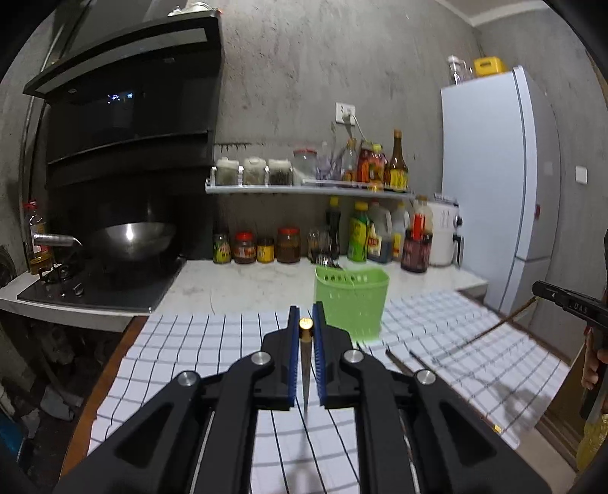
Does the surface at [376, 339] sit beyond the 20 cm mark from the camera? Yes
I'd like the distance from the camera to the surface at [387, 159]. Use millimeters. 926 mm
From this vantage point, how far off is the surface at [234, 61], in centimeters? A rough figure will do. 67 cm
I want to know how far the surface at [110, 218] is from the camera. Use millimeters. 708 mm
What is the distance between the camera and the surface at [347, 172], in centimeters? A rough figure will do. 85 cm
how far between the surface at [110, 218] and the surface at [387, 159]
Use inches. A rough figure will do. 48 in
